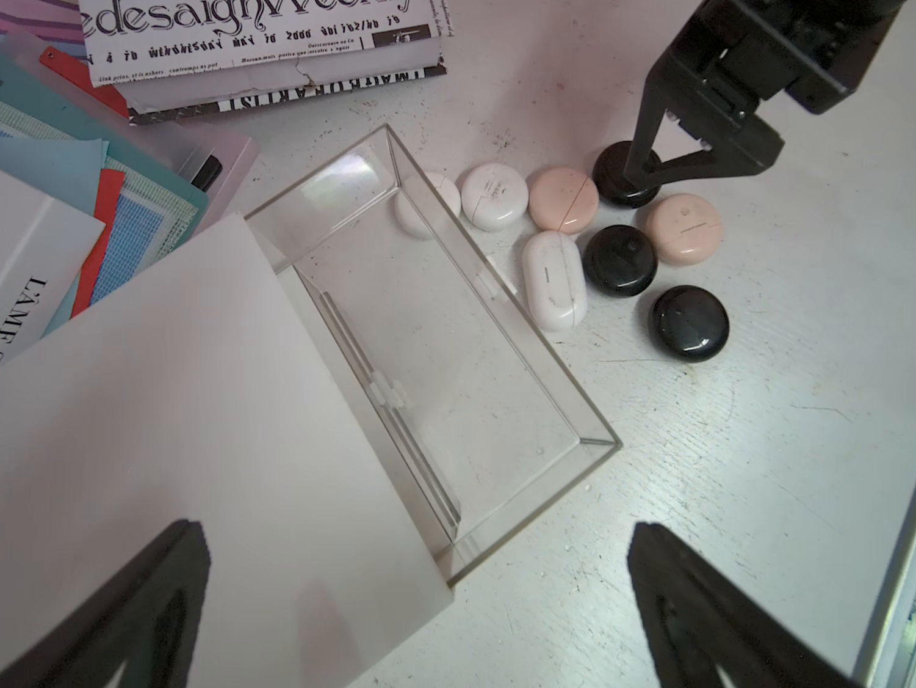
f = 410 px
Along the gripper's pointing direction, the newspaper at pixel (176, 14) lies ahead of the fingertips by 27.9 cm.
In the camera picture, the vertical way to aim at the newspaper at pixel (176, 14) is up.
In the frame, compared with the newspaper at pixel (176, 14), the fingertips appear lower.
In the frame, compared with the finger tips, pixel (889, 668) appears lower.
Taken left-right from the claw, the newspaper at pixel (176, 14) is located 18.0 cm left.
